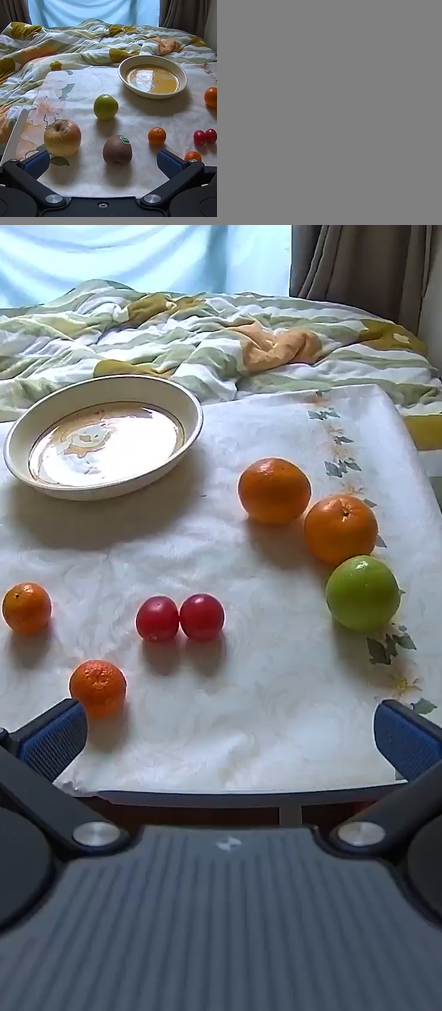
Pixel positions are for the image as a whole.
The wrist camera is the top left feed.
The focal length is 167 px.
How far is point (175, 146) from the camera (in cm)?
31.3
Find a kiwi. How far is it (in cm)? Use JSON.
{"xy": [117, 150], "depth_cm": 27.6}
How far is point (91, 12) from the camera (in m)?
1.402
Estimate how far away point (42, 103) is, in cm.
42.0
